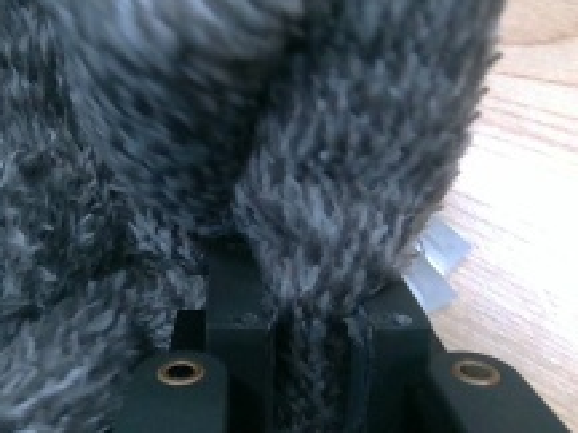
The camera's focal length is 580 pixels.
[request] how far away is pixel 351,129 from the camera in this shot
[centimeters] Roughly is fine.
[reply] It's about 8 centimeters away.
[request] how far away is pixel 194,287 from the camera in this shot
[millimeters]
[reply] Estimated at 104 millimeters.
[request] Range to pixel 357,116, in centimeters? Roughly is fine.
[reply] Its depth is about 8 centimeters.
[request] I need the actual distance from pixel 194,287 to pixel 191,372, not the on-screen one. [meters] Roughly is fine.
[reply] It comes to 0.03 meters.
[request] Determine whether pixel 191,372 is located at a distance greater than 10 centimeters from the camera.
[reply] No.
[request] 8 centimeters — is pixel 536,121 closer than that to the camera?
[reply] No.
